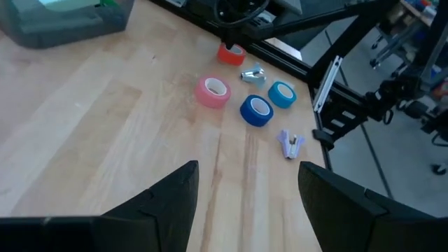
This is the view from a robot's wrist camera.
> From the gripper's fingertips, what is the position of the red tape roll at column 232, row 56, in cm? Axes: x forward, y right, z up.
39.2, 0.5, 17.9
